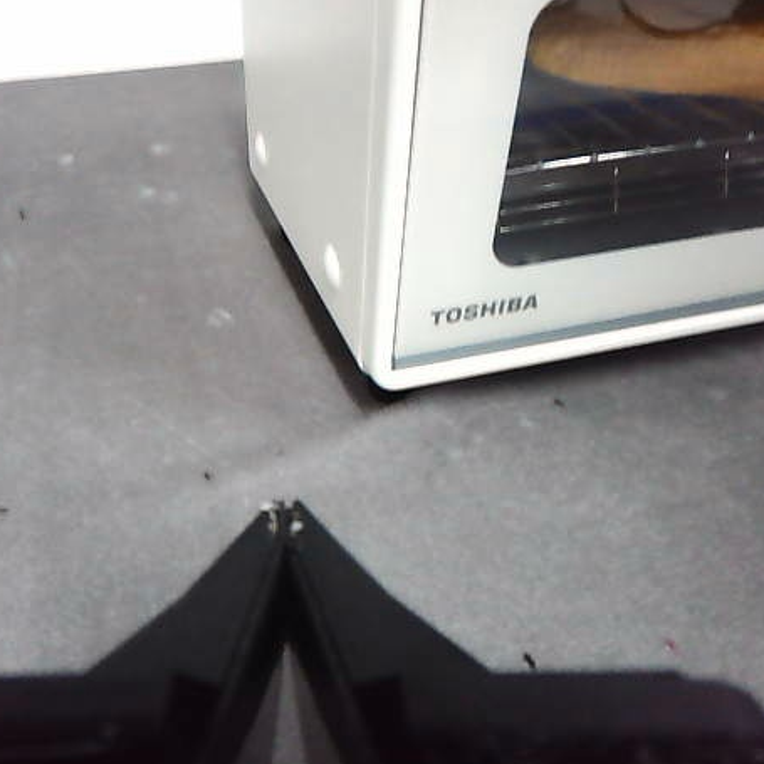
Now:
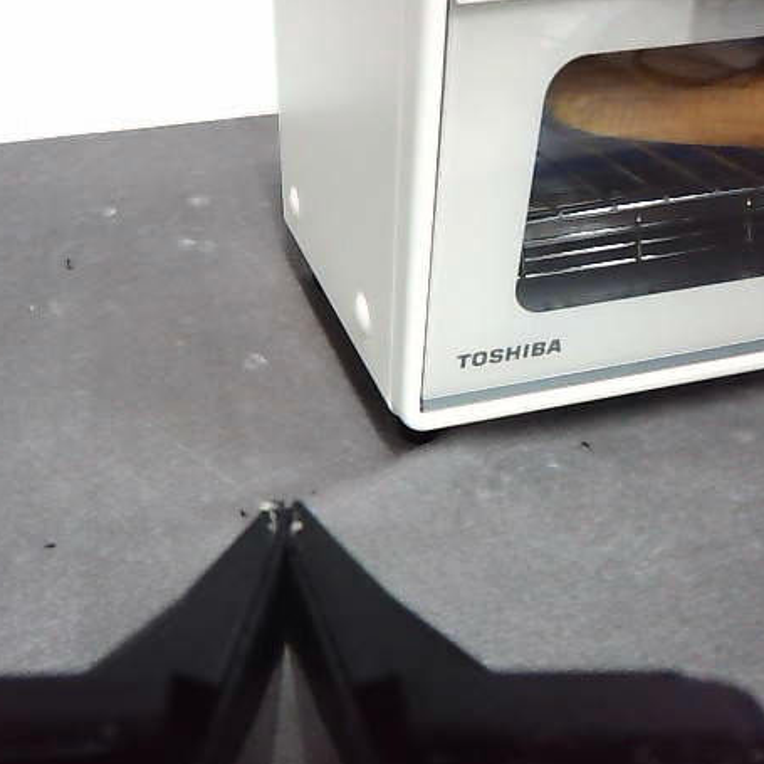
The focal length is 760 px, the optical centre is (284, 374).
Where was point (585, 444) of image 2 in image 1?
[558, 402]
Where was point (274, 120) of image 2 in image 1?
[238, 66]
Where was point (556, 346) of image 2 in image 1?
[532, 302]
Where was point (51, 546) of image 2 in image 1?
[3, 511]
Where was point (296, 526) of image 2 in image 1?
on the gripper
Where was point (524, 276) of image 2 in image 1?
[501, 230]
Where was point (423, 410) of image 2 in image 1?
[395, 368]
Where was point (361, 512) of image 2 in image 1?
[330, 474]
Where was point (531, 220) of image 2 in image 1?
[510, 172]
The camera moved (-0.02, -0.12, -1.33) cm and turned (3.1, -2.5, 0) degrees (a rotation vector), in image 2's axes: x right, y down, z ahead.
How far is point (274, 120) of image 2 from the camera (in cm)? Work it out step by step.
Same point in image 1: (238, 66)
Lens distortion: small
Without the rotation = (238, 66) rotated by (-3.1, 2.5, 0) degrees = (272, 113)
Shift in y = 113 − 120 = -7 px, too small to triangulate
Depth by eye ≈ 70.0 cm
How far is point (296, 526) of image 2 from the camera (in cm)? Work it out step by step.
Same point in image 1: it moves with the camera, so can't triangulate
Depth by eye ≈ 11.7 cm
